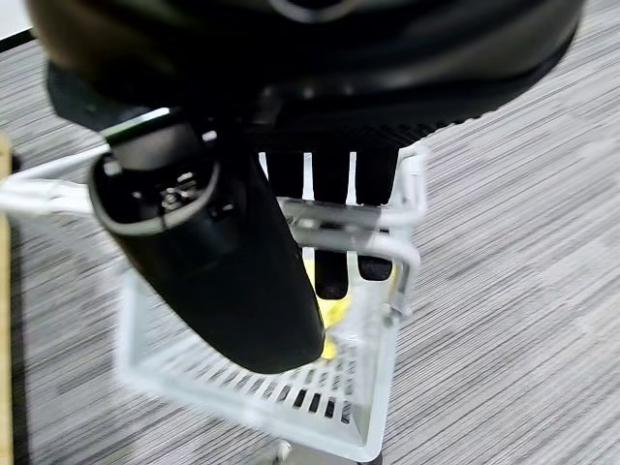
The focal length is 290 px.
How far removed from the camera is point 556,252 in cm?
66.7

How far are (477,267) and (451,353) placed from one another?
0.207 m

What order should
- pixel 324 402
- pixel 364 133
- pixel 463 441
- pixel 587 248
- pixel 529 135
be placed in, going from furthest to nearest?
pixel 529 135 → pixel 587 248 → pixel 463 441 → pixel 324 402 → pixel 364 133

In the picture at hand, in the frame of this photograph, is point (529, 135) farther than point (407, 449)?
Yes

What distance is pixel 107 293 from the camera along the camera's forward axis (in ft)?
2.469

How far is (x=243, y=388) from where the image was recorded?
325mm

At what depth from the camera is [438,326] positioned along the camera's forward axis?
0.621 meters

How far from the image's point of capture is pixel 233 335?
6.9 cm

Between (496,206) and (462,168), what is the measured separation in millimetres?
143

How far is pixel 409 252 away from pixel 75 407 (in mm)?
830

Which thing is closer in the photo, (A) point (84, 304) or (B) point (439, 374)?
(B) point (439, 374)

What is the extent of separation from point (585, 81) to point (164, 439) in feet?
4.916

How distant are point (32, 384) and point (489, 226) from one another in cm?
113.3

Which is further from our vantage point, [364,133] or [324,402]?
[324,402]

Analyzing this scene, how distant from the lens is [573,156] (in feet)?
2.558

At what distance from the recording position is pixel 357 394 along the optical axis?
0.304m

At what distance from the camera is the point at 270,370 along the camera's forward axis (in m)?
0.086

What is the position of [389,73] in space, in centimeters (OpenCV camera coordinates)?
(1.2, -2.6, 4.5)

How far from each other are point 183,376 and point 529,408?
607 mm

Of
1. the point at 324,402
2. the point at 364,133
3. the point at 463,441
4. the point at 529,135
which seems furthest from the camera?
the point at 529,135

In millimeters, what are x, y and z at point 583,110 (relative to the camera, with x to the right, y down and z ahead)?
(802, -386, 849)

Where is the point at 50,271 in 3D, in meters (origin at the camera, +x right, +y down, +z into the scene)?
(-0.716, 0.081, 0.804)

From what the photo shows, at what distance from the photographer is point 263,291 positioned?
63 mm
